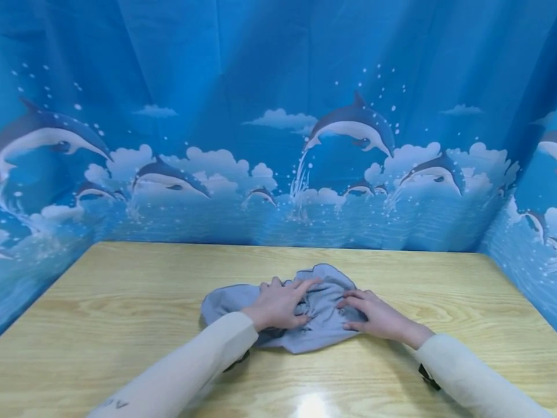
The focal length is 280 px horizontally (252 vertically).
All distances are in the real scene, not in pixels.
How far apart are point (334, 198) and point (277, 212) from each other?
5.41 inches

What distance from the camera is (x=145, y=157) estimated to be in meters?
0.581

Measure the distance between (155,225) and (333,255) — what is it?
17.01 inches

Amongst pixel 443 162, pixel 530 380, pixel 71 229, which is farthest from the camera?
pixel 71 229

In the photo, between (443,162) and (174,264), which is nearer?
(443,162)

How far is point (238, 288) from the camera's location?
54.1 centimetres

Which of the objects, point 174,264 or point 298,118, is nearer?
point 298,118

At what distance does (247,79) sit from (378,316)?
49.8cm

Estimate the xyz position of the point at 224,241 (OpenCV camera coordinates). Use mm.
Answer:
(-135, 90, 722)

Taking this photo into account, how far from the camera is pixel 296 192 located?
1.973ft

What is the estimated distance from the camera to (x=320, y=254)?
690 mm

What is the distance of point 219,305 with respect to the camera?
1.718 feet

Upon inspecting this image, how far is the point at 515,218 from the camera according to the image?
554 millimetres

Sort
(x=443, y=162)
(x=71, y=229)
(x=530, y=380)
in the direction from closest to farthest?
1. (x=530, y=380)
2. (x=443, y=162)
3. (x=71, y=229)

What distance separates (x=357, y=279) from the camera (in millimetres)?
615

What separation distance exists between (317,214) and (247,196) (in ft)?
0.550

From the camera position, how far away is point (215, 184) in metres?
0.614

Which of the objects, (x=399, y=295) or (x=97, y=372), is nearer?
(x=97, y=372)

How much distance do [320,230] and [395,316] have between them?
287 mm

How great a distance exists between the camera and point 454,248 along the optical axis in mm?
695

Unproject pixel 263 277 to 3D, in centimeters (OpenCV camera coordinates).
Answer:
(-3.2, 16.5, 61.0)

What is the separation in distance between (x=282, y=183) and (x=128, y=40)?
0.362 metres

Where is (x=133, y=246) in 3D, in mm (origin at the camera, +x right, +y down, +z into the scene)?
(-339, 98, 707)
